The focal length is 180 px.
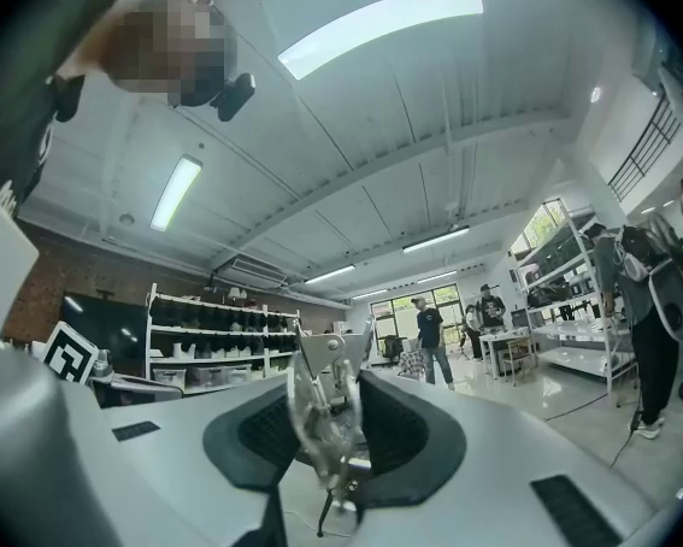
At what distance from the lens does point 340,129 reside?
4.833 feet

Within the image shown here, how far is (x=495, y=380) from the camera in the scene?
228.7 cm

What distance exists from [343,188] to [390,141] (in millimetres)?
699

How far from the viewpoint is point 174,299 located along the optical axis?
1992mm

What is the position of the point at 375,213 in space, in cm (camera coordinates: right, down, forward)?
(51.8, -91.9, 272.8)

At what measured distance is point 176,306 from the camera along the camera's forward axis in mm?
2015

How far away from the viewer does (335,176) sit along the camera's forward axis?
1.993m

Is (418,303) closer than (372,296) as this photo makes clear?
Yes

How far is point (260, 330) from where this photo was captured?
126.17 inches

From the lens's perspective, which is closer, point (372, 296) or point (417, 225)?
point (417, 225)

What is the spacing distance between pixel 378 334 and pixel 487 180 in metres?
4.959

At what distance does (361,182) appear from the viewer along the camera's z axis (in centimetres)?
186.4

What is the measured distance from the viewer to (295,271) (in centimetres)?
426.1

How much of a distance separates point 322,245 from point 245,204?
156.9cm

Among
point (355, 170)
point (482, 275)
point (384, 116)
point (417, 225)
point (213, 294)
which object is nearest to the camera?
point (384, 116)

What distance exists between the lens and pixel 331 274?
149.89 inches

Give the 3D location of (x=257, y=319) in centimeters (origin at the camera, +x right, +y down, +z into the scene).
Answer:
(-158.6, 86.4, 317.6)

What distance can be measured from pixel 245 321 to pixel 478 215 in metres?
4.683

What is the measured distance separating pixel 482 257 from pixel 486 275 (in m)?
0.916

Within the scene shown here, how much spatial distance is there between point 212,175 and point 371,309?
5375 mm

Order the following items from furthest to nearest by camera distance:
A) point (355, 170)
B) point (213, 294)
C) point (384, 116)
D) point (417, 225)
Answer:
point (417, 225) → point (213, 294) → point (355, 170) → point (384, 116)

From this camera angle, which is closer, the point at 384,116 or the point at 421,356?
the point at 384,116

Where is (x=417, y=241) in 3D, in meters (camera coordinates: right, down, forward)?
(1.321, -0.564, 3.047)
